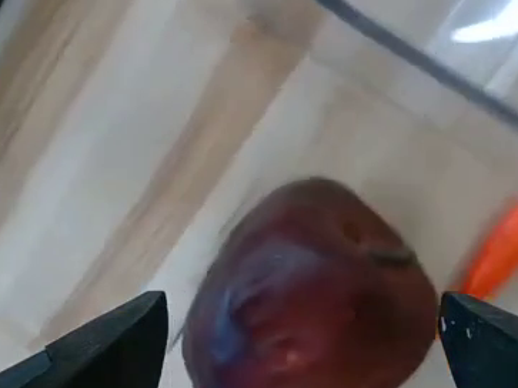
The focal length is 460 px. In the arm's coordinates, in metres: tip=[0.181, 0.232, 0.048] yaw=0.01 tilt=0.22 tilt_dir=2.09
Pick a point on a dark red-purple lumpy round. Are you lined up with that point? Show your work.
Dark red-purple lumpy round: pixel (306, 310)
Going straight down, the gripper lands at: (309, 315)
Error right in the image ≈ -0.001 m
Error up in the image ≈ 0.004 m
Image right, in the arm's axes = (cos(yaw), sin(yaw)) = (cos(0.01), sin(0.01)) = (1.000, 0.010)
Image up, in the arm's axes = (-sin(yaw), cos(yaw)) = (-0.010, 1.000)
Move = error right × image right + error up × image up = -0.001 × (1.000, 0.010) + 0.004 × (-0.010, 1.000) = (-0.001, 0.004) m
New position = tip + move = (0.181, 0.232) + (-0.001, 0.004) = (0.180, 0.236) m
Distance to move = √((-0.001)² + 0.004²) = 0.004 m
Lined up (within 0.02 m)? 0.004 < 0.02, so yes
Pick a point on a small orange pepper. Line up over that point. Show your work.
Small orange pepper: pixel (510, 246)
Going straight down, the gripper lands at: (309, 315)
Error right in the image ≈ 0.065 m
Error up in the image ≈ 0.008 m
Image right, in the arm's axes = (cos(yaw), sin(yaw)) = (cos(0.01), sin(0.01)) = (1.000, 0.010)
Image up, in the arm's axes = (-sin(yaw), cos(yaw)) = (-0.010, 1.000)
Move = error right × image right + error up × image up = 0.065 × (1.000, 0.010) + 0.008 × (-0.010, 1.000) = (0.065, 0.009) m
New position = tip + move = (0.181, 0.232) + (0.065, 0.009) = (0.246, 0.241) m
Distance to move = √(0.065² + 0.009²) = 0.066 m
Lined up already (within 0.02 m)? 0.066 ≥ 0.02, so no
